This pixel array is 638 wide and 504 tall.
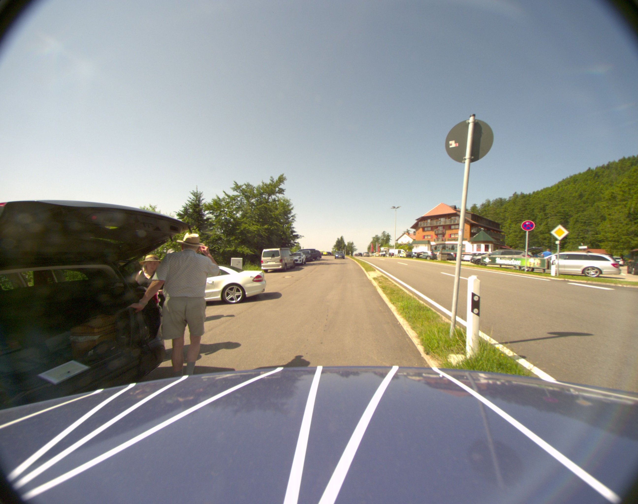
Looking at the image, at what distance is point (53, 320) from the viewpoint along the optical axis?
2.02m

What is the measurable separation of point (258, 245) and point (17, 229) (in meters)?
21.7

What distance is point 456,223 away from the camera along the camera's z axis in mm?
74655

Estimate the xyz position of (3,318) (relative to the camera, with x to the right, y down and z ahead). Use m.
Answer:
(-2.24, 0.45, 1.59)

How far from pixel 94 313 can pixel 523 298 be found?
10.3 m

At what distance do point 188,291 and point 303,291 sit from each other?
7542 mm

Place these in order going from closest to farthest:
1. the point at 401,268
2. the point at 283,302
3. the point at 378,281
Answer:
the point at 283,302 < the point at 378,281 < the point at 401,268

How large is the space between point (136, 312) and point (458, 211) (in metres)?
88.6

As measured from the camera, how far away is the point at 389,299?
734cm

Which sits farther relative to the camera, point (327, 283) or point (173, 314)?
point (327, 283)

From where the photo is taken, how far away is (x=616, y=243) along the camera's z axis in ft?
142

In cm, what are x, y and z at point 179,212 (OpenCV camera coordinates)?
(-1274, -383, 2029)

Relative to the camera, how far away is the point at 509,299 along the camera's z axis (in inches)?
285

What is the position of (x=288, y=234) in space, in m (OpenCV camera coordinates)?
(-4.43, -2.77, 30.75)

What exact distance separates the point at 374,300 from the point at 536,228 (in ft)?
39.8

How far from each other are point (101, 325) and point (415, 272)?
16.3 m

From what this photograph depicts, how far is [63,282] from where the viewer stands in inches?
81.1

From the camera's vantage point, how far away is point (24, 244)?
125 centimetres

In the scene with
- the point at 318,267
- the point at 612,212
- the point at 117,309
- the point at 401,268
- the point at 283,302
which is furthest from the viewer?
the point at 612,212

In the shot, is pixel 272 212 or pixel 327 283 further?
pixel 272 212

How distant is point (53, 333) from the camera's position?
241 cm

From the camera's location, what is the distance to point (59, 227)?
1459 millimetres
